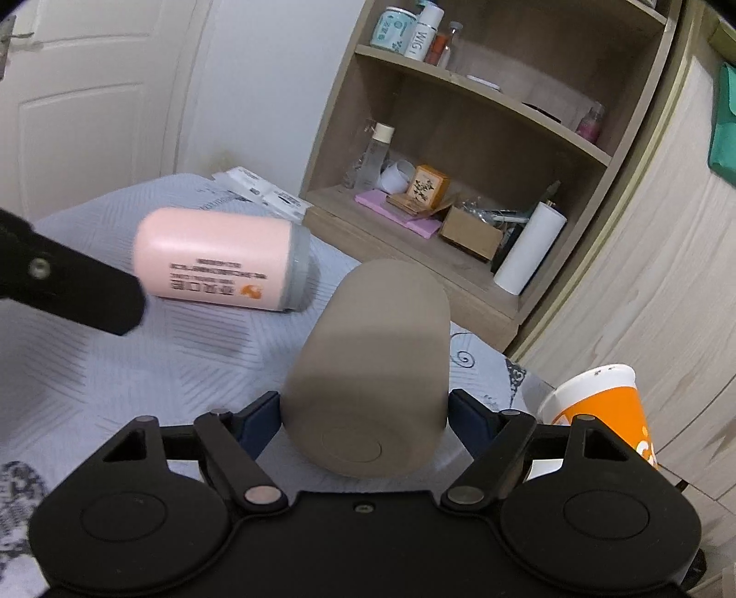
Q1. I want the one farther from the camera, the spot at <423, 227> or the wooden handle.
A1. not visible

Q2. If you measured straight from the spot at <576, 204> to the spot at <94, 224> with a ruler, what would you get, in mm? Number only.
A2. 674

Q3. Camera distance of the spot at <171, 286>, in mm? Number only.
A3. 191

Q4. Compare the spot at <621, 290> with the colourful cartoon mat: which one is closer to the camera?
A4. colourful cartoon mat not found

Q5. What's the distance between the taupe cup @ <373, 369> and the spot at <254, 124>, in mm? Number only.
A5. 1179

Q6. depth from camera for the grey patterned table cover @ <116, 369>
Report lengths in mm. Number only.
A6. 160

